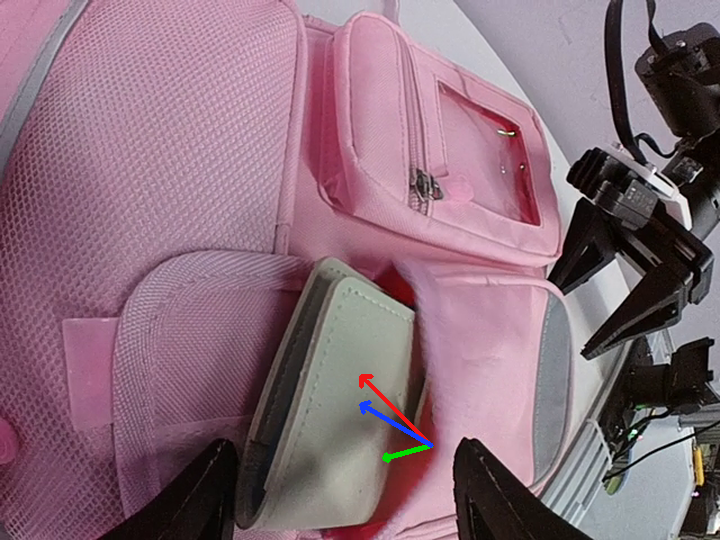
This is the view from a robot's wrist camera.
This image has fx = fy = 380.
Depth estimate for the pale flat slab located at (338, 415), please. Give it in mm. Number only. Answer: 99
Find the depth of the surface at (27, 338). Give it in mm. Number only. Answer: 72
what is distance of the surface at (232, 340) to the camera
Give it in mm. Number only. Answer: 101
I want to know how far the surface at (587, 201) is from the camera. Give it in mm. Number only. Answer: 227
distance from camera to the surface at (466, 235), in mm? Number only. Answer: 159
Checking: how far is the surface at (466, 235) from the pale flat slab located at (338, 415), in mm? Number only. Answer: 96
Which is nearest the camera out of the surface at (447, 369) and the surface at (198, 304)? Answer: surface at (198, 304)
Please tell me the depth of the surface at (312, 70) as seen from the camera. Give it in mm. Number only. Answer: 137
